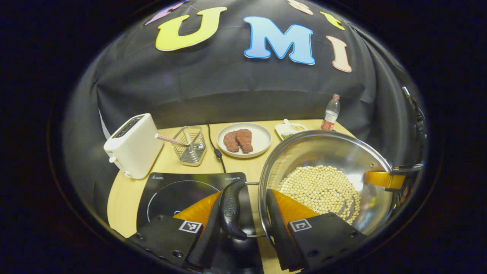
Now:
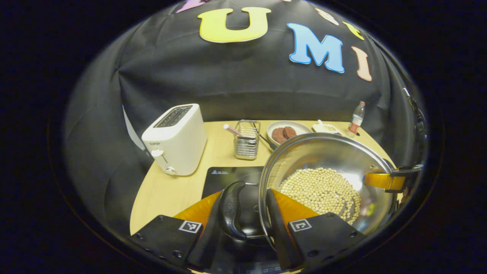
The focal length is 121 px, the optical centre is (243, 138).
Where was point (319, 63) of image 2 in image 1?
[281, 56]
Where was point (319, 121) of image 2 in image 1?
[285, 120]
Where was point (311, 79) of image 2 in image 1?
[272, 74]
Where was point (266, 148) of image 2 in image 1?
[212, 154]
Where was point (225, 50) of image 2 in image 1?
[178, 56]
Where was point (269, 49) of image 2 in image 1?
[222, 48]
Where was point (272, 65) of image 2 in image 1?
[224, 65]
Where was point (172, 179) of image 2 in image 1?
[131, 181]
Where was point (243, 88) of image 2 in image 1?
[196, 92]
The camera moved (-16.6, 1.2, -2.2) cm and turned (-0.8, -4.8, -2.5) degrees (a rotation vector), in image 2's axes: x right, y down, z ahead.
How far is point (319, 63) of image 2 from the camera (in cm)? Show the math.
Match in image 1: (281, 56)
Lens distortion: too large to triangulate
Depth by eye ≈ 43.4 cm
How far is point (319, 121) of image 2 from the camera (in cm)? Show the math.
Match in image 1: (285, 120)
Lens distortion: too large to triangulate
Depth by eye ≈ 61.7 cm
